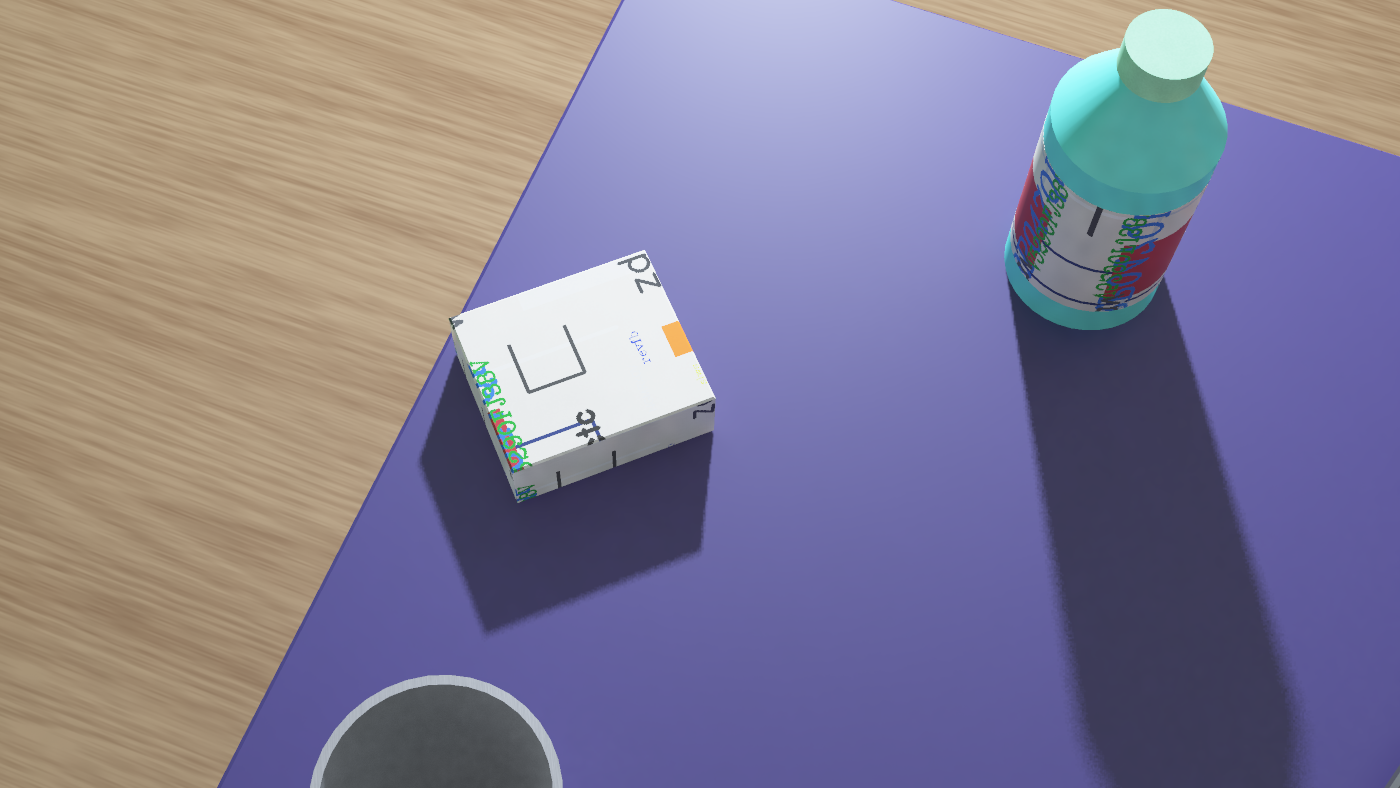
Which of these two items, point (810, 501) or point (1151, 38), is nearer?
point (1151, 38)

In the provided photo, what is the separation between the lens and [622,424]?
0.661m

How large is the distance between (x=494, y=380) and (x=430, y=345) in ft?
2.467

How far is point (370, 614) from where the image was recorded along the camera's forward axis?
25.79 inches

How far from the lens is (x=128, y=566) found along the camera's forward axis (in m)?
1.318

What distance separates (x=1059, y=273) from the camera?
688 mm

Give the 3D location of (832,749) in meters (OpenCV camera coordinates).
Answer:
(0.047, 0.127, 0.635)

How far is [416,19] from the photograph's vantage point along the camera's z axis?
1555 mm

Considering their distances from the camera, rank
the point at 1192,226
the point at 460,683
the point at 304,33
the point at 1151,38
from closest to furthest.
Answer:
the point at 460,683 → the point at 1151,38 → the point at 1192,226 → the point at 304,33

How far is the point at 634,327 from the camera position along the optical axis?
2.231ft

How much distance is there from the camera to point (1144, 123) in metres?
0.616

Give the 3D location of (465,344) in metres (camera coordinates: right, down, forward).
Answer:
(-0.089, -0.019, 0.675)

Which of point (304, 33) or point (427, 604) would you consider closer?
point (427, 604)

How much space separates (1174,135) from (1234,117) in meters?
0.163

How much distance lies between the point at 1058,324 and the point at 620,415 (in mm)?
186

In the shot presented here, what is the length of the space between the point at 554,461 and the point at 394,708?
13.8 centimetres

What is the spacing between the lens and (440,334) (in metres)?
1.412
